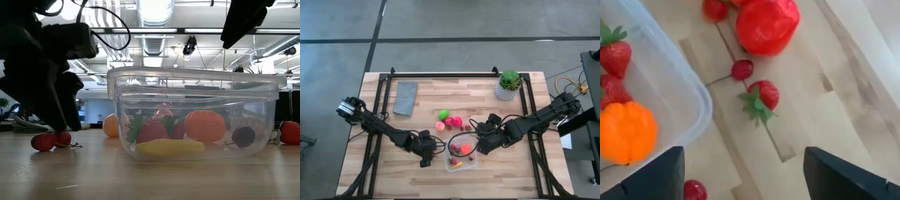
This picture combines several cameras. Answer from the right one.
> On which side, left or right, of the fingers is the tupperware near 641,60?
left
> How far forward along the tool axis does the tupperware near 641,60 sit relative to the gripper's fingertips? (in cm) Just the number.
18.4
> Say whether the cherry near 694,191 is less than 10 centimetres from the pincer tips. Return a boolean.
false
